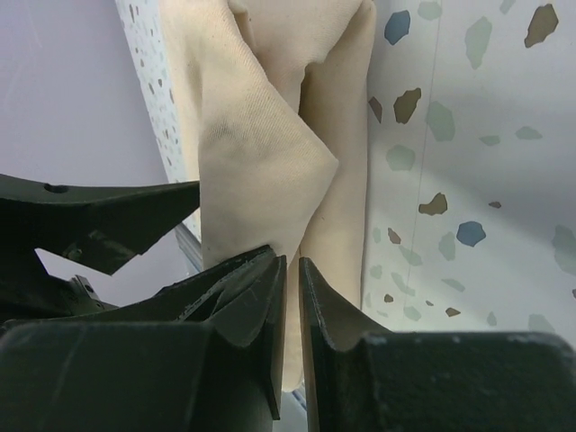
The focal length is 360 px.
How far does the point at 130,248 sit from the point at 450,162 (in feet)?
0.56

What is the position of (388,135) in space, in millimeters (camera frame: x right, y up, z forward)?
(49, 45, 186)

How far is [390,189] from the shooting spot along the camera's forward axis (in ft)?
0.66

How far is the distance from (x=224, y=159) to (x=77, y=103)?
59.1cm

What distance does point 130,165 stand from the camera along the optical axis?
68.4 centimetres

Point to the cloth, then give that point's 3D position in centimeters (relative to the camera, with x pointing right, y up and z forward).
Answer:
(262, 135), at (-1.2, 3.2, 13.0)

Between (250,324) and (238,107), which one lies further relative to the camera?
(238,107)

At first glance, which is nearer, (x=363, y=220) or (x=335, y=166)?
(x=335, y=166)

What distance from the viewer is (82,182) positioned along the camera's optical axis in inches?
25.34

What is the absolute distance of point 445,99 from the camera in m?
0.15

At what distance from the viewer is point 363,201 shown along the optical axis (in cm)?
21.2

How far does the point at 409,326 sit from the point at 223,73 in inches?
7.49

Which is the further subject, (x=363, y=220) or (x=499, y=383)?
(x=363, y=220)

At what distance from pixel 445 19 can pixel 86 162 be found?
2.177 ft

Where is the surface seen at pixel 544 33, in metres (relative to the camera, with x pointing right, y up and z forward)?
(0.081, 0.061, 0.114)

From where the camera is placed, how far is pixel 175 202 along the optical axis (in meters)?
0.19

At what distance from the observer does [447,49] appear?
14.2 centimetres

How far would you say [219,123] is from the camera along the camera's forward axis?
0.440ft
